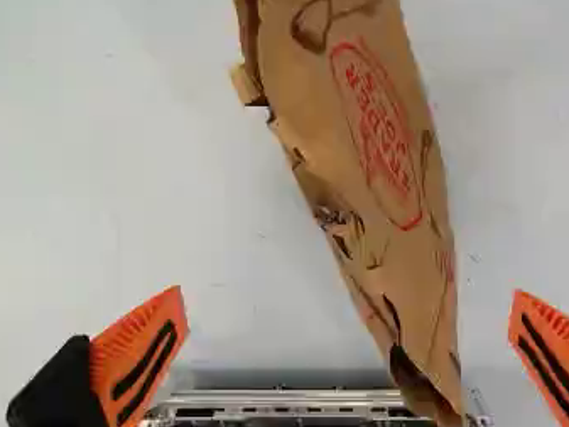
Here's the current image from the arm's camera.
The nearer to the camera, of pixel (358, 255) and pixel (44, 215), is pixel (358, 255).
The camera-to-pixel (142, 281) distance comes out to 69 cm.
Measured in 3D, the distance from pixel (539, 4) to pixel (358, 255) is 45 cm.
